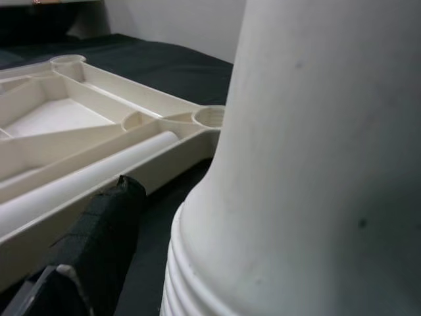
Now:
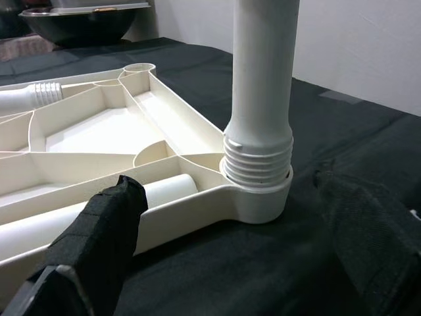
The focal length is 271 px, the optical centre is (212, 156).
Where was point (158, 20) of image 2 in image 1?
[111, 15]
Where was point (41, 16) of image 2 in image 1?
out of view
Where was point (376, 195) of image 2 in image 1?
on the gripper
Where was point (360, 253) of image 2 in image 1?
on the gripper
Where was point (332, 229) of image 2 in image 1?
on the gripper
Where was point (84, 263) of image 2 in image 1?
on the gripper
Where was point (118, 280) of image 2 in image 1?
on the gripper
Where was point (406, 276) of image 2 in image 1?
on the gripper
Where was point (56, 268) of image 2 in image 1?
on the gripper
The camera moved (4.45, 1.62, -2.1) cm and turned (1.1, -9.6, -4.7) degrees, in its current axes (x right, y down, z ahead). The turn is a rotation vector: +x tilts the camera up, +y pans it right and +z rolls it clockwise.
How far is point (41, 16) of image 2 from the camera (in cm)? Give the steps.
In image 1: out of view, so can't triangulate
Estimated depth ≈ 80.9 cm
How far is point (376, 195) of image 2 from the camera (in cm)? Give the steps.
In image 1: it moves with the camera, so can't triangulate
Estimated depth ≈ 7.5 cm
